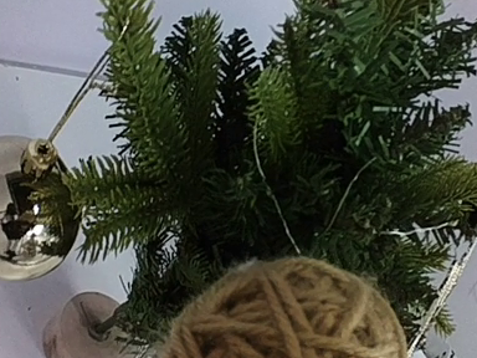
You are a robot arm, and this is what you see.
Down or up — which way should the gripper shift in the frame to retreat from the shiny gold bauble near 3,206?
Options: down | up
down
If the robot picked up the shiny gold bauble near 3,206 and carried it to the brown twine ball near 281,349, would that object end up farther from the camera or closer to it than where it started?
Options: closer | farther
closer
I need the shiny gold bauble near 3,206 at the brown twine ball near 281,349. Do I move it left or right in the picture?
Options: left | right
right
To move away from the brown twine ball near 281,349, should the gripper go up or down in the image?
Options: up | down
down
